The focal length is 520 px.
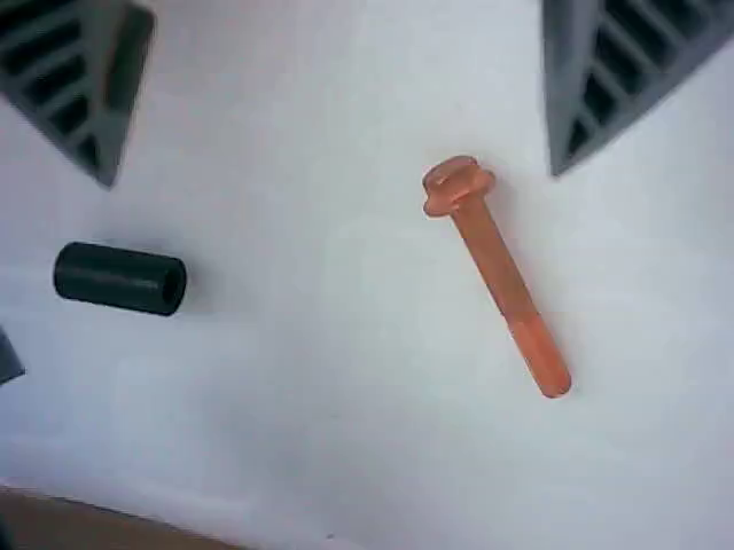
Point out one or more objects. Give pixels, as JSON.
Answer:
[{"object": "bolt", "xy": [492, 268]}]

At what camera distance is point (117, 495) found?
0.23m
